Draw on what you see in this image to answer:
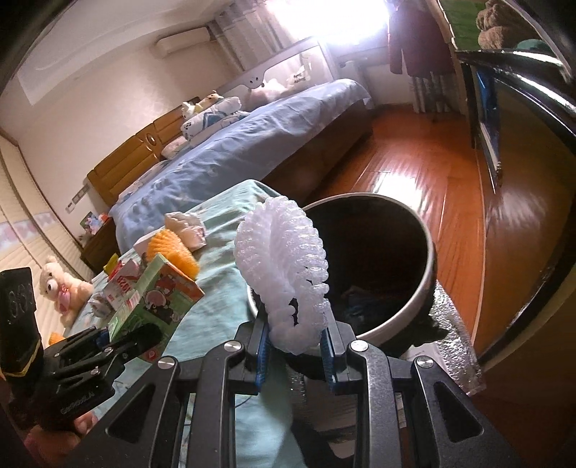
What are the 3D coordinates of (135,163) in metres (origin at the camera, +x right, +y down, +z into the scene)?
(-1.775, -0.942, 1.923)

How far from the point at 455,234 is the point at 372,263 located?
618 millimetres

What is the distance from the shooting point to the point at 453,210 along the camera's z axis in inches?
29.41

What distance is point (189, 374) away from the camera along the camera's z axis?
0.206 feet

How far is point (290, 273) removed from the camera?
0.324 feet

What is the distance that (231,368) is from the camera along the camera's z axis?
0.229 feet

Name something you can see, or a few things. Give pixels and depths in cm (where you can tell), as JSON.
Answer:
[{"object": "bin", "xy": [407, 309], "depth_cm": 14.6}, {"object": "wooden floor", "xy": [414, 165], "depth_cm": 107.4}, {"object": "white foam fruit net", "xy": [284, 266]}]

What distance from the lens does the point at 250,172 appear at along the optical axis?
804mm

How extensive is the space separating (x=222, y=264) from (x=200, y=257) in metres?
0.055

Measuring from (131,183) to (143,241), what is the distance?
2298mm

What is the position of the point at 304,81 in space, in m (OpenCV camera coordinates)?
(0.110, -1.425, 1.527)

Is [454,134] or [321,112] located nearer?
[321,112]

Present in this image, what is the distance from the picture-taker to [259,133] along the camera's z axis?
81.7 centimetres

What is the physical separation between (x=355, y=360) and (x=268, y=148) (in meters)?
0.896

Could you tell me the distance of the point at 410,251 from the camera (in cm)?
24.3

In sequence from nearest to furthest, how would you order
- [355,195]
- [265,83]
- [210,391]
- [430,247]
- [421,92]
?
[210,391], [430,247], [355,195], [421,92], [265,83]

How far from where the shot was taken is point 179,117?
86.40 inches

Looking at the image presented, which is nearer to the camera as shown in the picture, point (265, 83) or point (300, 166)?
point (300, 166)
